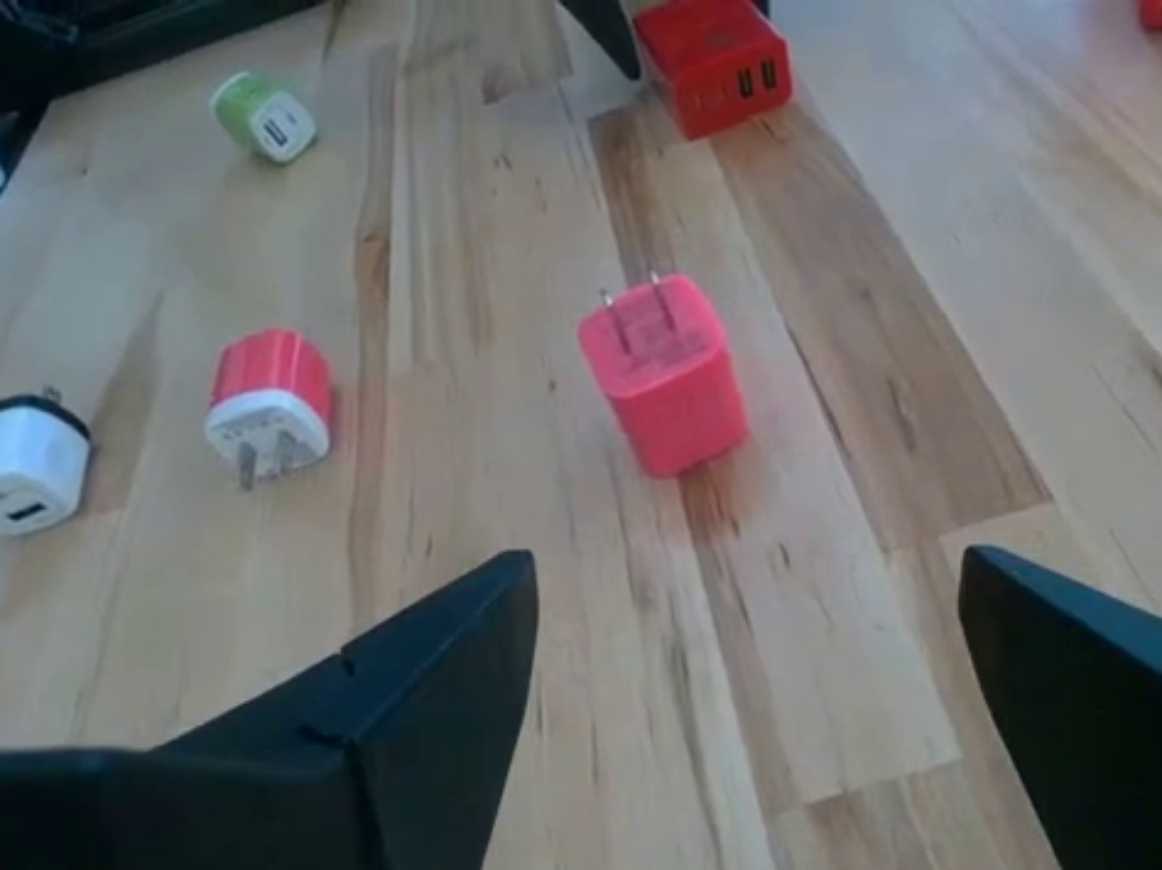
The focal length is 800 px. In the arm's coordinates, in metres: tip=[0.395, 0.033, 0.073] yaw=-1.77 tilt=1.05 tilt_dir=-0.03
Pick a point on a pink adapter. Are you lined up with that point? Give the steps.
Pink adapter: pixel (670, 373)
Spot straight below the gripper: (842, 751)
Gap right in the picture ≈ -0.027 m
Gap up in the picture ≈ 0.079 m
Picture right, in the arm's axes = (cos(yaw), sin(yaw)) = (cos(-1.77), sin(-1.77)) = (-0.198, -0.980)
Picture up, in the arm's axes = (-sin(yaw), cos(yaw)) = (0.980, -0.198)
Move = gap right × picture right + gap up × picture up = -0.027 × (-0.198, -0.980) + 0.079 × (0.980, -0.198) = (0.083, 0.011) m
New position = tip + move = (0.395, 0.033) + (0.083, 0.011) = (0.478, 0.044) m
Length of the move = √(0.083² + 0.011²) = 0.084 m
Lined up (within 0.02 m)? 0.084 ≥ 0.02, so no
